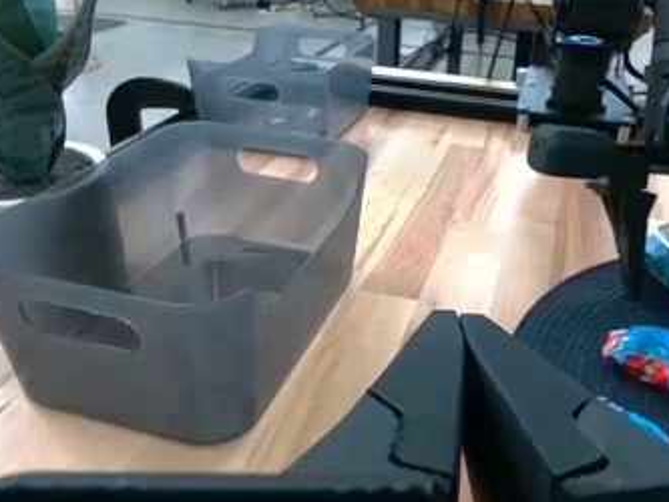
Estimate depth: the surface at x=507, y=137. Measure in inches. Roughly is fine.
27 in.

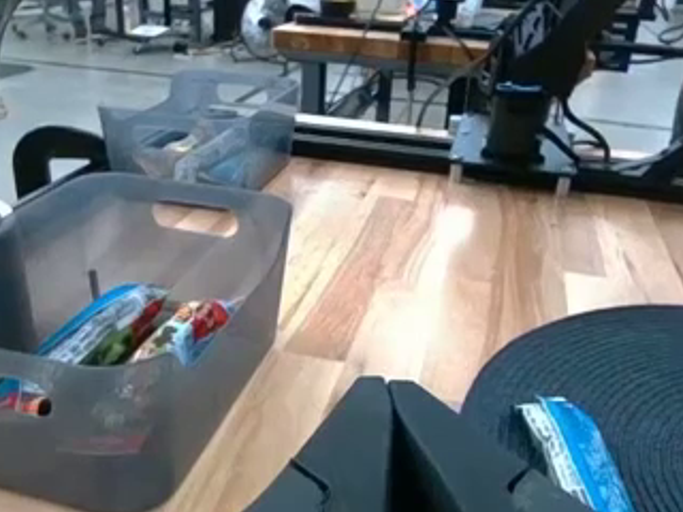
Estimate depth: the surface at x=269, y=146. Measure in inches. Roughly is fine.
28 in.

